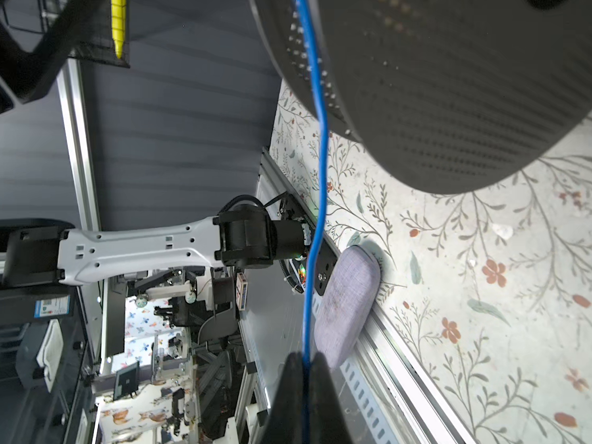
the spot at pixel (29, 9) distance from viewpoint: 424 mm
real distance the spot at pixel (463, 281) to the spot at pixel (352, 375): 210 mm
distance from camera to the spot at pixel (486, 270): 200 mm
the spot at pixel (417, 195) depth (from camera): 257 mm
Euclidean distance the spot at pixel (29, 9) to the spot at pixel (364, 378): 700 mm
